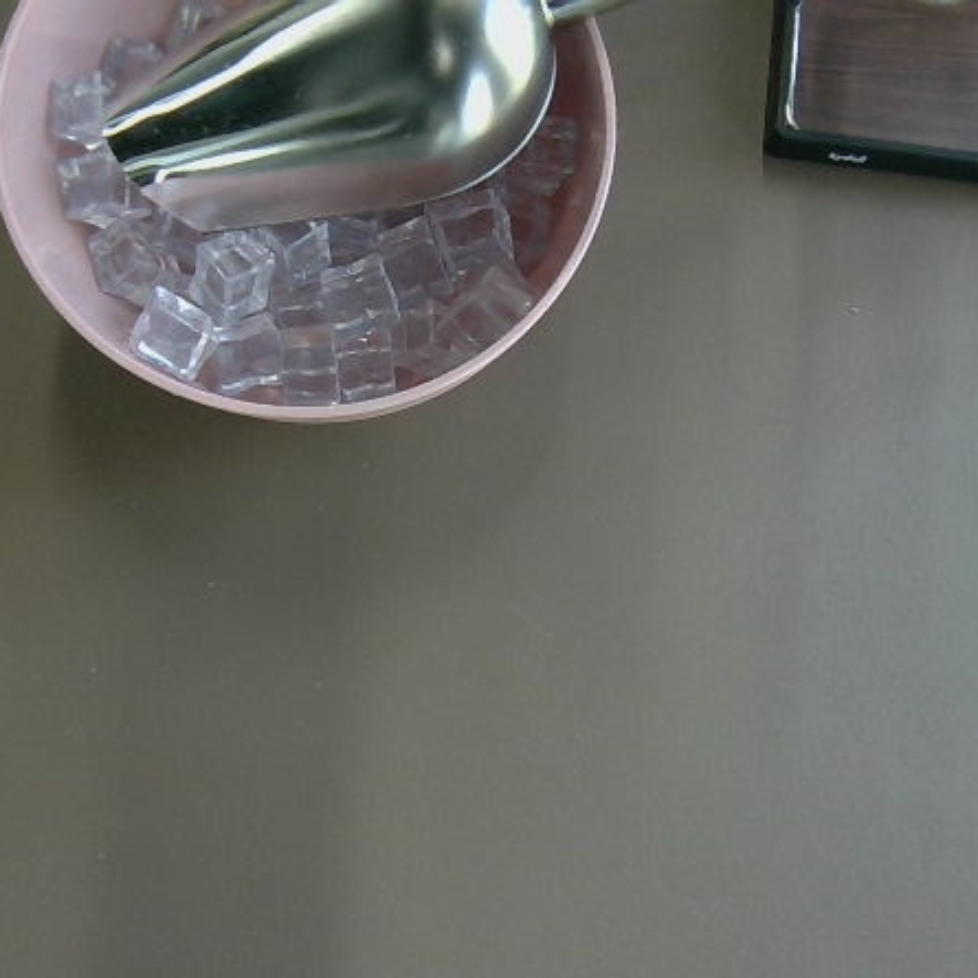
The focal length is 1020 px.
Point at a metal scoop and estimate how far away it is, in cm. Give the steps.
Location: (357, 99)
Edge pixels: (106, 134), (555, 74)
Size in pixels = √((555 − 106)² + (134 − 74)²) = 453 px
True size ≈ 15.0 cm
Depth = focal length × true size ÷ size in pixels = 1020 × 15.0 ÷ 453 = 33.8 cm
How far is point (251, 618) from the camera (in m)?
0.396
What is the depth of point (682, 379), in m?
0.418
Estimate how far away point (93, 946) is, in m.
0.375
